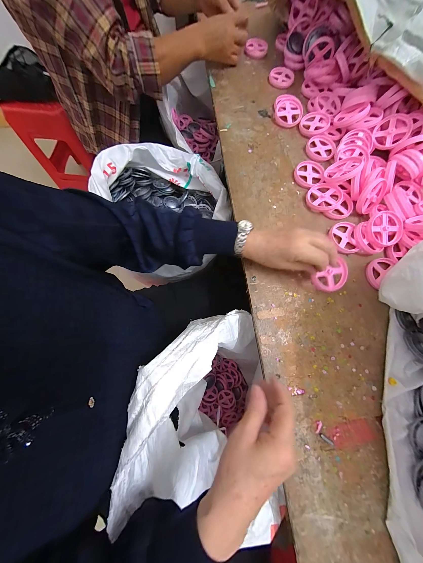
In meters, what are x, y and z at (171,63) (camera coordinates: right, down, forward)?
(-0.096, -0.526, 0.439)

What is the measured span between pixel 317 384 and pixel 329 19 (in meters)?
0.890

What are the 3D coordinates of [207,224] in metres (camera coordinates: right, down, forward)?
(-0.006, -0.094, 0.300)

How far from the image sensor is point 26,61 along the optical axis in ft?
2.256

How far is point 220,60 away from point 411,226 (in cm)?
60.9

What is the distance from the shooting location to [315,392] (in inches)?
11.25

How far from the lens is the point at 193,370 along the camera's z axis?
0.842 ft

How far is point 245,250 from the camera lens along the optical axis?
11.82 inches

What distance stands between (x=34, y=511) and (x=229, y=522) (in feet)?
0.546

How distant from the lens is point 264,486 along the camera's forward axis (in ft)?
0.580

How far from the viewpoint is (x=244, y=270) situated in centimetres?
33.8

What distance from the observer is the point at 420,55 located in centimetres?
33.2

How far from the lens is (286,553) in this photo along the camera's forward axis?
2.184 ft

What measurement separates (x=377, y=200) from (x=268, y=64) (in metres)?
0.550

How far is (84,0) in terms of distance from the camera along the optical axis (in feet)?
1.161

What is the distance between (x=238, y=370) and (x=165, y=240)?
0.651 m

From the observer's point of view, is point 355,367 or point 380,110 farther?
point 380,110

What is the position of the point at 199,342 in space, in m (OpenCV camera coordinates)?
(-0.018, 0.095, 0.283)

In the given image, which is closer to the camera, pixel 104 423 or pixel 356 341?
pixel 104 423

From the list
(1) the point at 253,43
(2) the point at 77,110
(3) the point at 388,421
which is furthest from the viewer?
(2) the point at 77,110

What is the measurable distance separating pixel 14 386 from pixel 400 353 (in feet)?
1.646

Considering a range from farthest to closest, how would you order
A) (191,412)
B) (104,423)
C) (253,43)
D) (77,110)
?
(77,110), (253,43), (191,412), (104,423)

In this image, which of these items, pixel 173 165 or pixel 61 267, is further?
pixel 173 165
